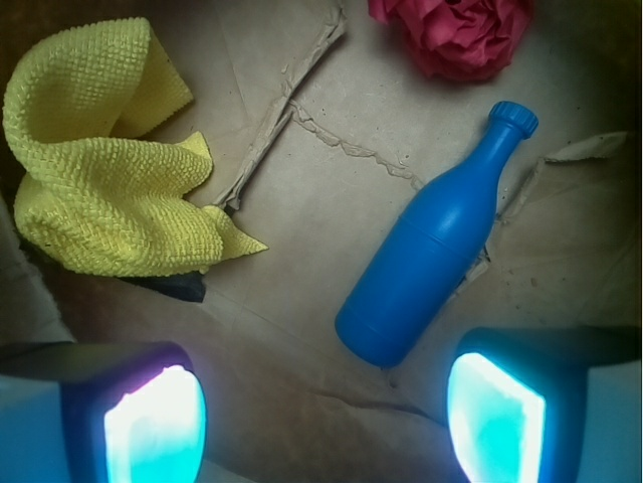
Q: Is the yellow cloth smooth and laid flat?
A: No, the yellow cloth is textured and crumpled into folds.
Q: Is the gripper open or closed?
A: The gripper is open, with a wide gap between its two fingers.
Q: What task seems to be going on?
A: The gripper seems to be reaching in to pick up an item from a brown, papery-looking surface.
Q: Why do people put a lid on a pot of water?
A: A lid traps heat and steam, so the water boils faster.
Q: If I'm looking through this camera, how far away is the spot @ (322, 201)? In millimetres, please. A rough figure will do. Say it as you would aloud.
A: One hundred forty-three millimetres.
